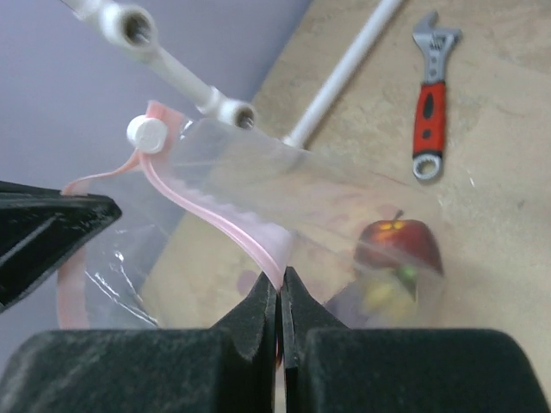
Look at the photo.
Judging from the image, how far is pixel (188, 299) from pixel (383, 148)? (in inches) Reply in plain English.
Close to 14.5 inches.

What depth does the camera see pixel (335, 35) at? (in inches) Reply in plain English.
About 24.7 inches.

How far away from the viewer does pixel (188, 299) sit? (in inches) Reply in plain English.
Maybe 23.0 inches.

how far away is pixel (335, 35) from pixel (212, 279)
(in inches) Reply in plain English.
I get 17.6 inches.

Tell me if pixel (212, 279) is nearer to the camera than 12 inches. (yes/no)
No.

